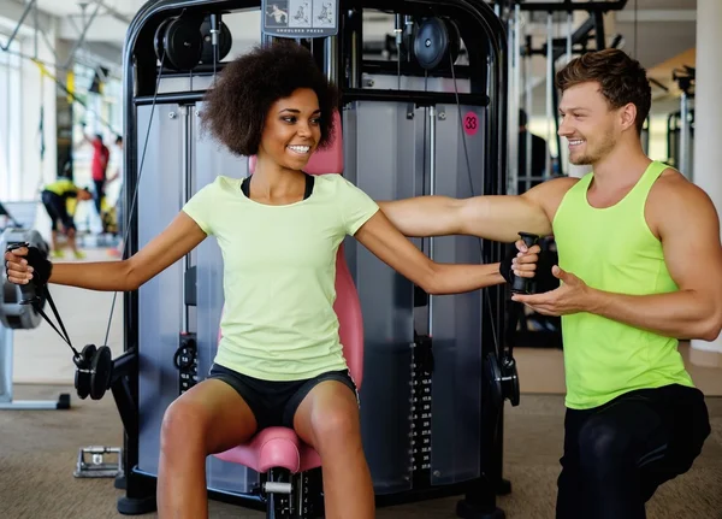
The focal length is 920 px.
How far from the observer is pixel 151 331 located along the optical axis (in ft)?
9.06

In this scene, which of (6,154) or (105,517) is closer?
(105,517)

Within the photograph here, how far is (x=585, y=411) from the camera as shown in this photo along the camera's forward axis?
1.94 meters

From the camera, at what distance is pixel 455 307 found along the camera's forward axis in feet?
8.94

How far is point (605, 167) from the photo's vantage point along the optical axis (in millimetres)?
1981

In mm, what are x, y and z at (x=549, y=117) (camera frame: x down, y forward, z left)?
(-969, 6301, -1285)

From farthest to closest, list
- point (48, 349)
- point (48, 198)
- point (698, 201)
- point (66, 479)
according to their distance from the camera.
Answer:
point (48, 198) > point (48, 349) > point (66, 479) > point (698, 201)

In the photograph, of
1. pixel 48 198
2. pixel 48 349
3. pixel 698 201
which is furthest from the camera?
pixel 48 198

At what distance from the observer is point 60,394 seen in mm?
4293

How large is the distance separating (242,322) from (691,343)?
13.2 ft

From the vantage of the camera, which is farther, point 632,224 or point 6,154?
point 6,154

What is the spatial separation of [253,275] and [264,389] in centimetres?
25

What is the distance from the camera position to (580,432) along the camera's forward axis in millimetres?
1799

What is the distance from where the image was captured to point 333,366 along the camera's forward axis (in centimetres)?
203

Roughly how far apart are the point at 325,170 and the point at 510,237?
0.48 metres

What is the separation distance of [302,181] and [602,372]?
0.79 meters

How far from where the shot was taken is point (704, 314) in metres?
1.80

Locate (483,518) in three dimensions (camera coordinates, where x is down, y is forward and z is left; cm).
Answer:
(77, 276, -37)

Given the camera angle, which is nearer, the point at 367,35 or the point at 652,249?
the point at 652,249

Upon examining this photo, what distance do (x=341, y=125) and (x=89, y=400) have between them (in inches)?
100

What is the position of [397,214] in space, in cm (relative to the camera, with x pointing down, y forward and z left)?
(-11, 226, -9)

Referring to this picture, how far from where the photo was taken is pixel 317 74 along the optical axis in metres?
2.16

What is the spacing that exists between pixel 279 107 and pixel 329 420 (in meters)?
0.72
